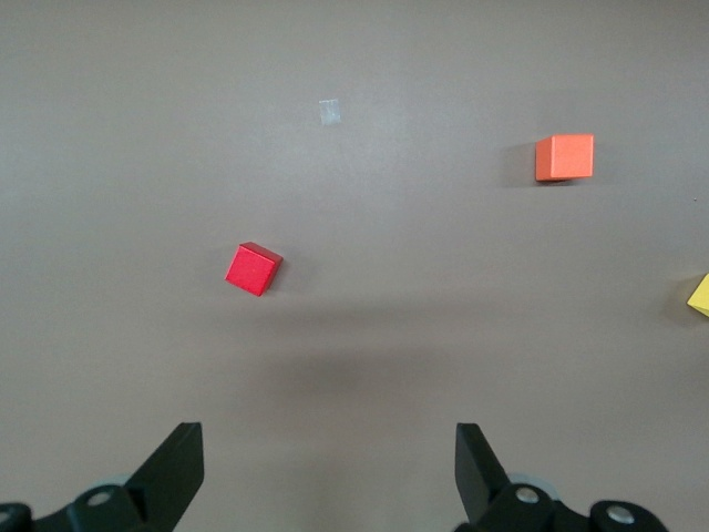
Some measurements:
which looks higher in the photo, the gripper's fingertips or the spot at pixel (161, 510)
In the photo, the gripper's fingertips appear higher than the spot at pixel (161, 510).
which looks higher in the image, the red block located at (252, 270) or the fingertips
In the image, the red block located at (252, 270) appears higher than the fingertips.
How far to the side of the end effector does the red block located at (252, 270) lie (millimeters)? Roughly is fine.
119 millimeters left or so.
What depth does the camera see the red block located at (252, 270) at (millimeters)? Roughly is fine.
Around 522 millimeters.
